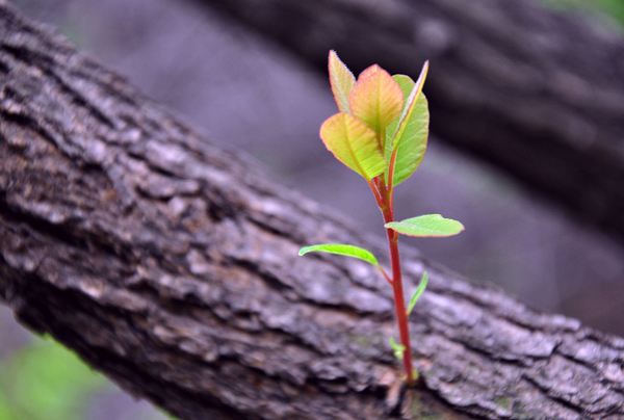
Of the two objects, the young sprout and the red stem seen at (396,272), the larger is the young sprout.
